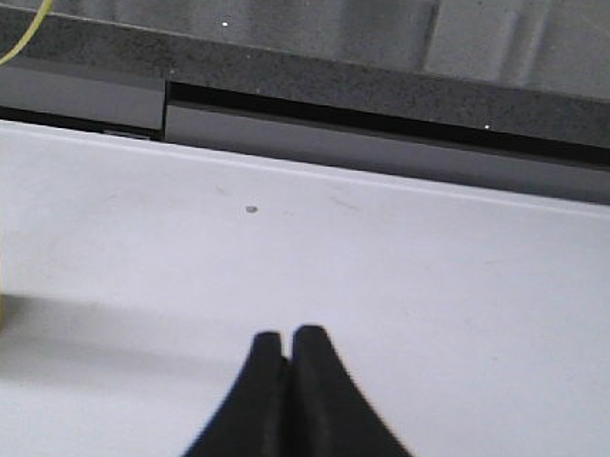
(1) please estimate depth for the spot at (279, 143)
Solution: 59.5 cm
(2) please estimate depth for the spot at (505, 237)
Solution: 54.0 cm
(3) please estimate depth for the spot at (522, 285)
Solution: 48.5 cm
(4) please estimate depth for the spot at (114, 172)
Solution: 52.9 cm
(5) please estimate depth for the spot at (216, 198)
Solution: 52.0 cm
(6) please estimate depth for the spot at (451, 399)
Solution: 37.8 cm
